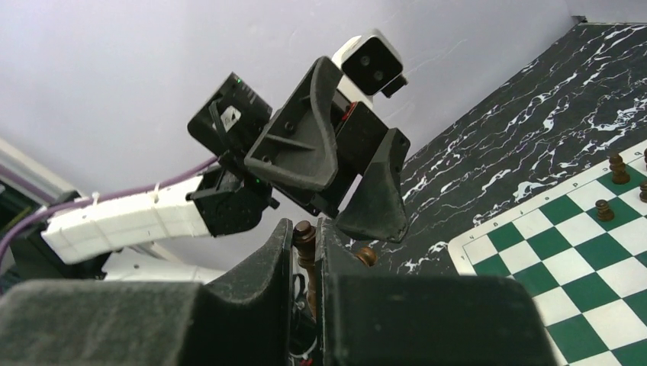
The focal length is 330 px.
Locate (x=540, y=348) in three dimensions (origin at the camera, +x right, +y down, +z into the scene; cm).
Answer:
(2.0, 1.5, 3.1)

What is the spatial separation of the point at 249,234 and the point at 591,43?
787 mm

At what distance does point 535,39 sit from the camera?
0.702 metres

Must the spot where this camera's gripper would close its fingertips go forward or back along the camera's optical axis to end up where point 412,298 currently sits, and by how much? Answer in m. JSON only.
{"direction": "back", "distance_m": 0.116}

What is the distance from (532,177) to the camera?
482 mm

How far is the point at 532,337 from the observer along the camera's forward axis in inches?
1.22

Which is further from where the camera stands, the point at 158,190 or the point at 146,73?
the point at 146,73

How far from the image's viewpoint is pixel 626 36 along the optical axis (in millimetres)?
556

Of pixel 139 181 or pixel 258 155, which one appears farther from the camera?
pixel 139 181

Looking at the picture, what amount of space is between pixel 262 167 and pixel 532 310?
192 millimetres

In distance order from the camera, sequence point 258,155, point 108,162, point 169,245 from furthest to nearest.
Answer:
point 169,245 > point 108,162 > point 258,155

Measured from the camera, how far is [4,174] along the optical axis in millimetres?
608

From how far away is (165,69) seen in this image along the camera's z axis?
0.596m

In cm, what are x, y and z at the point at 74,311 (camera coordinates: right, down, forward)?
(-2.4, 1.2, 3.2)

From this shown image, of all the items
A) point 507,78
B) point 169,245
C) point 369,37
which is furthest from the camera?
point 169,245

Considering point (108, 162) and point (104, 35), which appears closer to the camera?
point (104, 35)

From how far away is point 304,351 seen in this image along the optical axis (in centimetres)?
49.9

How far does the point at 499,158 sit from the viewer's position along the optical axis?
55.1 cm

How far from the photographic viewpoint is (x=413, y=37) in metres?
0.655

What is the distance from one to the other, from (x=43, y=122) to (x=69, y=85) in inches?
3.46

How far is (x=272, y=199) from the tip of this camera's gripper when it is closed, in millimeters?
204

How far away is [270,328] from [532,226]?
0.467m

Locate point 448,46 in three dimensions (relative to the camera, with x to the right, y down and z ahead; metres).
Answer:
(0.255, -0.289, 0.677)

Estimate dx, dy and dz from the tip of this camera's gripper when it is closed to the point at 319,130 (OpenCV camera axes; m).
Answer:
(0.005, -0.053, 0.063)

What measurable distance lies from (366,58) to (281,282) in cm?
24.4

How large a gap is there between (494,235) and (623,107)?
26.2 cm

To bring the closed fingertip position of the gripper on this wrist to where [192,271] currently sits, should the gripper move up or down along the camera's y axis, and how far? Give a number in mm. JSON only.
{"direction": "down", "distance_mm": 95}
